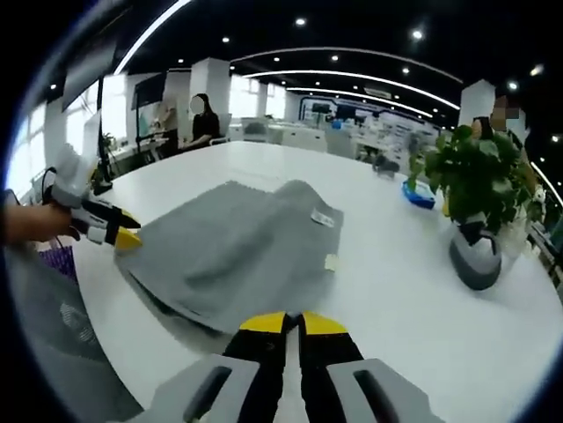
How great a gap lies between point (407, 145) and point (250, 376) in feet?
9.968

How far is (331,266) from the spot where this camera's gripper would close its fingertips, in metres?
0.131

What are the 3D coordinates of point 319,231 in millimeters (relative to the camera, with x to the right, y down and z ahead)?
(51, 12, 304)

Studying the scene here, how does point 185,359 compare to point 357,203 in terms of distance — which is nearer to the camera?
point 185,359

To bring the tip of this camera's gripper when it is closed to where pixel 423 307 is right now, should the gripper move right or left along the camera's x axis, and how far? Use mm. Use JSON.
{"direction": "right", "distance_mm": 180}

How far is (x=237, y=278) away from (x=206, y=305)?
51 mm

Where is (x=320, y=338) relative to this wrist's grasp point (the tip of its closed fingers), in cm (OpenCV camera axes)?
(0.4, 0.1, -5.0)

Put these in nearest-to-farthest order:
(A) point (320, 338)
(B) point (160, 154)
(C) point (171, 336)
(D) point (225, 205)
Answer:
(A) point (320, 338)
(C) point (171, 336)
(D) point (225, 205)
(B) point (160, 154)

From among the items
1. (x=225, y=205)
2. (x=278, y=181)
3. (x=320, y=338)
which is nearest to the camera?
(x=320, y=338)

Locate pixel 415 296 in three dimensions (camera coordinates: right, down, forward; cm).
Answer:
(18.6, 10.6, 21.2)

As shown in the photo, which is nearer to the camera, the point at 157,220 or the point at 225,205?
the point at 157,220

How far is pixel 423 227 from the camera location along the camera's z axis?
1.266ft

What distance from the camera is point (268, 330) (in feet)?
0.275

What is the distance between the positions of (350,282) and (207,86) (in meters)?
4.473

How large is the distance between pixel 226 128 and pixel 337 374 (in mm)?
2567

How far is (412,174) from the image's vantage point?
429mm

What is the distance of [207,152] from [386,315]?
1.023 m

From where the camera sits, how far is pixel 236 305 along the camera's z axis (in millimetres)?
177

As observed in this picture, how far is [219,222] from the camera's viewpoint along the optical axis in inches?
12.05

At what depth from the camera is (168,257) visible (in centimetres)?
21.7

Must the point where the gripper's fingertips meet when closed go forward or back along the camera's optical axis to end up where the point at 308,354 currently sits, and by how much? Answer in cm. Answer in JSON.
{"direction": "back", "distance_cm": 6.2}

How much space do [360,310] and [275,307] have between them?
106 mm

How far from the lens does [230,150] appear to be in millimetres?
919

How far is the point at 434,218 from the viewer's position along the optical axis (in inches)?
17.24

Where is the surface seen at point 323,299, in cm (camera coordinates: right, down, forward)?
(4.1, 8.8, 20.4)

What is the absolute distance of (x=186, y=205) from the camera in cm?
35.1

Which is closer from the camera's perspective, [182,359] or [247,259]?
[182,359]
